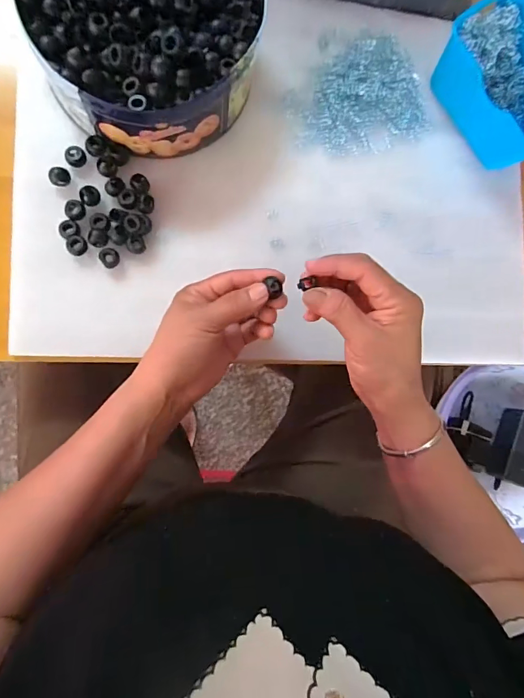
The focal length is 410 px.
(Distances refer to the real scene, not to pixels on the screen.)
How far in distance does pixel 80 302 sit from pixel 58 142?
145mm

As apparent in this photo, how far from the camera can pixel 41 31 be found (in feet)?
0.987

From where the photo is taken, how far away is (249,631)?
212 mm

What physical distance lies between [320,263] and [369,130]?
0.218 meters

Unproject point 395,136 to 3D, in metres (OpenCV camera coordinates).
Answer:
(0.139, -0.222, 0.426)

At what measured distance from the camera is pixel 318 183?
0.413m

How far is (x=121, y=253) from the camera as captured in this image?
0.372 m

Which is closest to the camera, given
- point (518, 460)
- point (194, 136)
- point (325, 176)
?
point (194, 136)

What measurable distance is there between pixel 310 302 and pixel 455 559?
0.731 ft

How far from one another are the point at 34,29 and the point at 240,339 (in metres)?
0.275

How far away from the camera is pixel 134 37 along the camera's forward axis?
0.319 meters

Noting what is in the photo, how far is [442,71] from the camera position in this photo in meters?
0.411

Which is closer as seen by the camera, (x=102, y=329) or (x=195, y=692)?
(x=195, y=692)

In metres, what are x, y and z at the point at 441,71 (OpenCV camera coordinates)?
(0.181, -0.281, 0.413)

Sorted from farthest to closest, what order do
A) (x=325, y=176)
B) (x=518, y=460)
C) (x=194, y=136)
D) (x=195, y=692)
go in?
(x=518, y=460) > (x=325, y=176) > (x=194, y=136) > (x=195, y=692)

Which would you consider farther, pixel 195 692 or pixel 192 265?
pixel 192 265

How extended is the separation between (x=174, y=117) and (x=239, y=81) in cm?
6.6

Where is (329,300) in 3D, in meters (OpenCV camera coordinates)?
(0.049, -0.036, 0.297)

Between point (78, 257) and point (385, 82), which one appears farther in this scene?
point (385, 82)

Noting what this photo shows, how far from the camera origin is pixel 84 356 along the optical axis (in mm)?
381

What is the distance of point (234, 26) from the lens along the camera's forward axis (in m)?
0.340

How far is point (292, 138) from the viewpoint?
405 mm

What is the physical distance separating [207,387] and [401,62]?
0.388m
